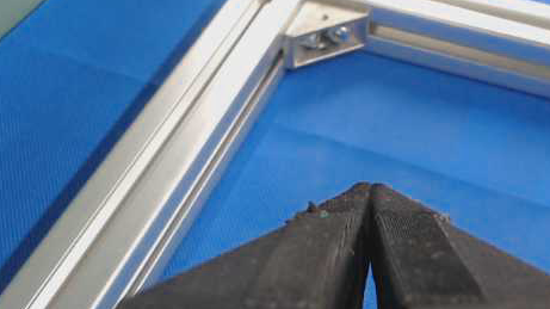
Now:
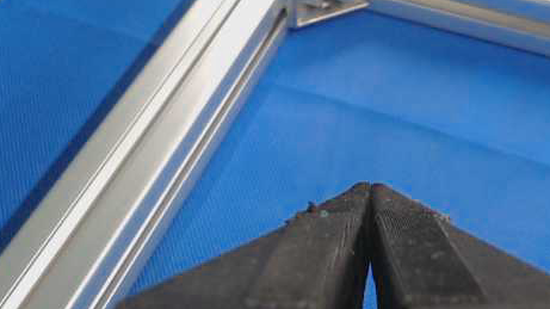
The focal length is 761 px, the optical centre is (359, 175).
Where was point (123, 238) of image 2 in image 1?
[123, 275]
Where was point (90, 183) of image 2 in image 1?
[90, 220]
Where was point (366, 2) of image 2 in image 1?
[362, 44]
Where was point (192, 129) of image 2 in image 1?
[192, 168]
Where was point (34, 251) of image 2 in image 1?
[34, 288]
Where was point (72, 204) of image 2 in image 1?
[72, 242]
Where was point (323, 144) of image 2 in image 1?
[320, 183]
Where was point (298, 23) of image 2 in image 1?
[295, 63]
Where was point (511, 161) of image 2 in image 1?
[504, 200]
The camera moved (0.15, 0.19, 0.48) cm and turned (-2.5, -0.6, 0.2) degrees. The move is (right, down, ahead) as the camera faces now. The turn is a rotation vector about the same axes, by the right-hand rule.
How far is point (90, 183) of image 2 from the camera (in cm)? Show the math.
In image 1: (90, 220)
Lens distortion: small
Without the rotation = (90, 220) rotated by (2.5, 0.6, -0.2) degrees = (99, 188)
Disparity in x = 99 - 90 = 9 px, too small to triangulate
Depth by eye ≈ 25.1 cm
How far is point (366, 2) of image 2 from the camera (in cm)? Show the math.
In image 1: (362, 44)
Lens distortion: small
Without the rotation = (362, 44) rotated by (2.5, 0.6, -0.2) degrees = (370, 9)
Disparity in y = 9 - 2 = 7 px, too small to triangulate
Depth by eye ≈ 34.6 cm
